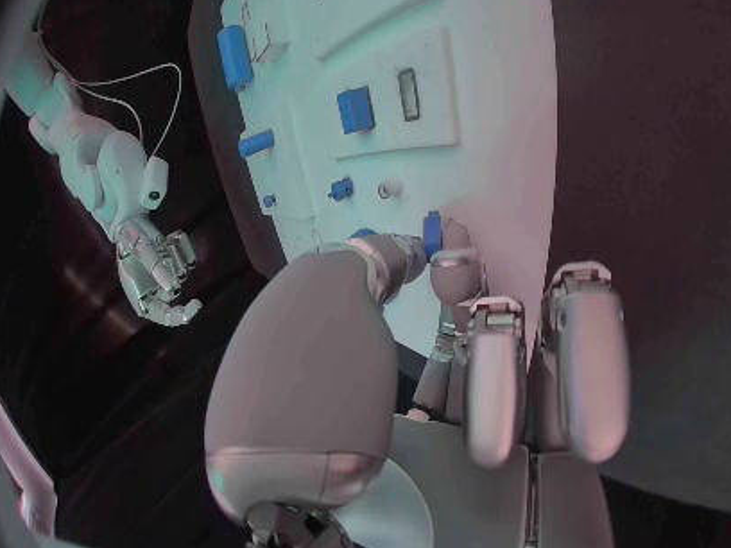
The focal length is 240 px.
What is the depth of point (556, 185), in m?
0.104
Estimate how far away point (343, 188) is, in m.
0.201
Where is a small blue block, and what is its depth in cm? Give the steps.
Pixel: (355, 106)
Endpoints: (351, 89), (360, 129)
Span in pixels = √((360 − 351)² + (129 − 89)²) = 41 px
True span ≈ 2.1 cm
Depth = focal length × true span ÷ span in pixels = 240 × 2.1 ÷ 41 = 12.3 cm
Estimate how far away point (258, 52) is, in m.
0.169
